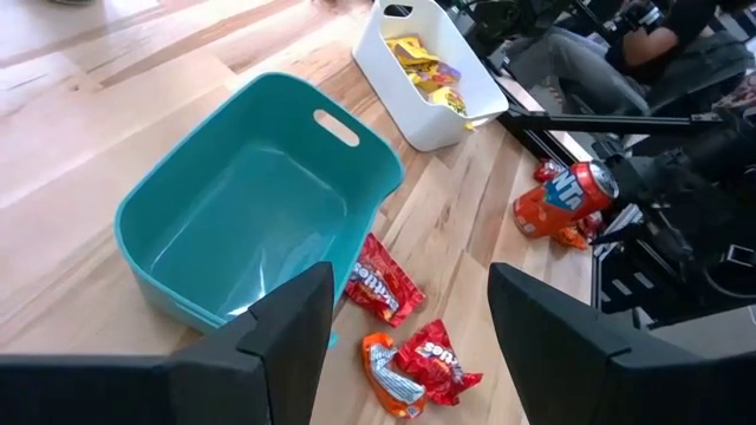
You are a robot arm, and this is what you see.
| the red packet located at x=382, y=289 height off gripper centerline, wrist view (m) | 0.126 down |
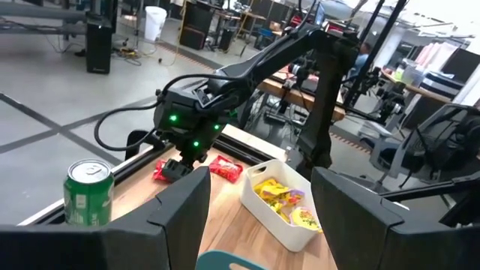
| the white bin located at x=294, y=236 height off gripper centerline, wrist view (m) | 0.289 down |
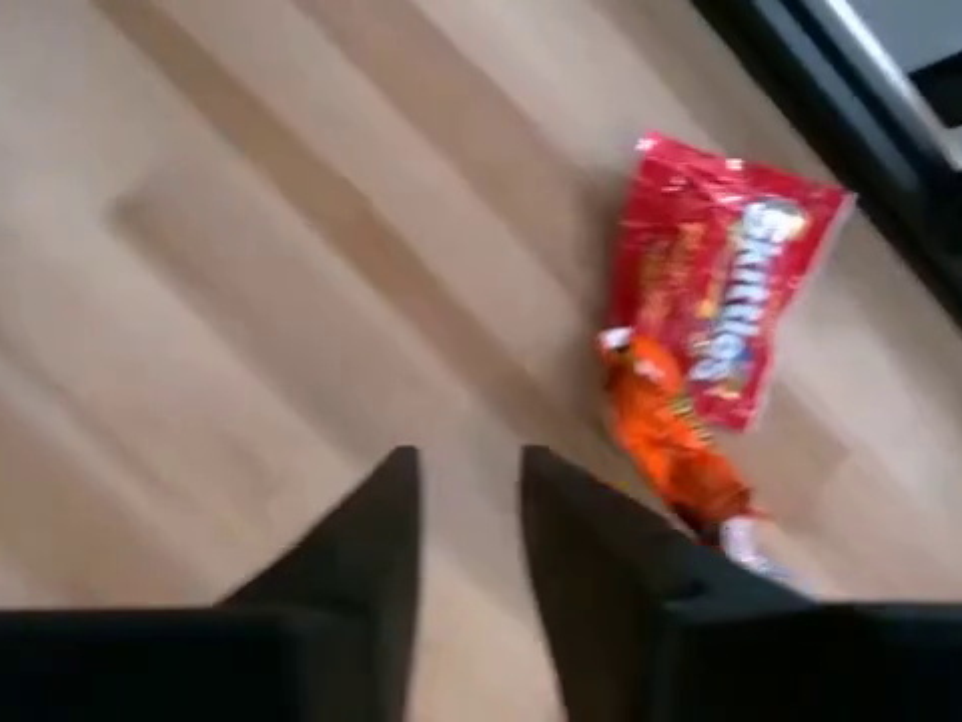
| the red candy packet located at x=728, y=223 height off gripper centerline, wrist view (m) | 0.024 up |
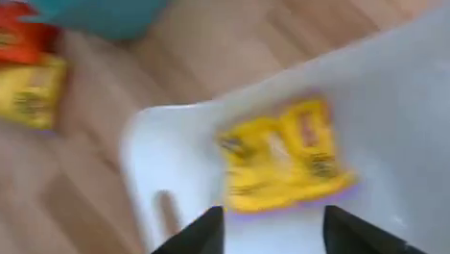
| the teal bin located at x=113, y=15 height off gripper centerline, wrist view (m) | 0.078 up |
